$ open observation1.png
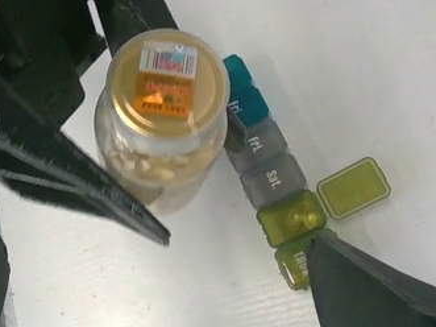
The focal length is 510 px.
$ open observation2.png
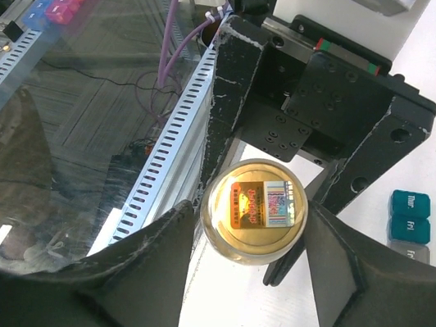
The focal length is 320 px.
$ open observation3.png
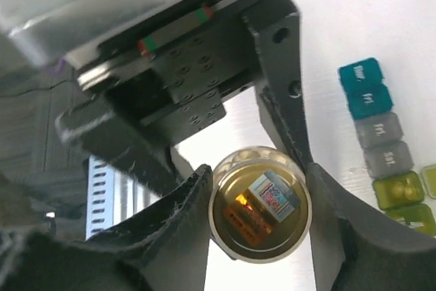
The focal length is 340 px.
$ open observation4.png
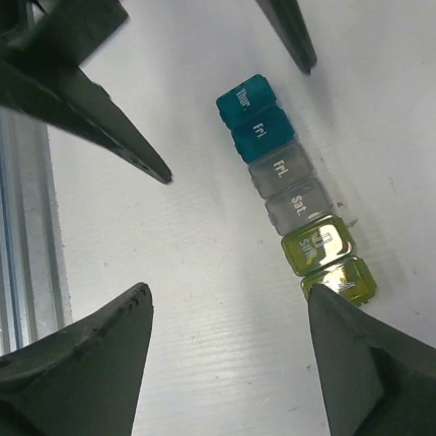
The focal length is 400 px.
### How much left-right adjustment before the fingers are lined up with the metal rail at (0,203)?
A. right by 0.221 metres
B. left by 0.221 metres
B

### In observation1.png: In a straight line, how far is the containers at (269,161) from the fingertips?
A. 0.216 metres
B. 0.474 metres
A

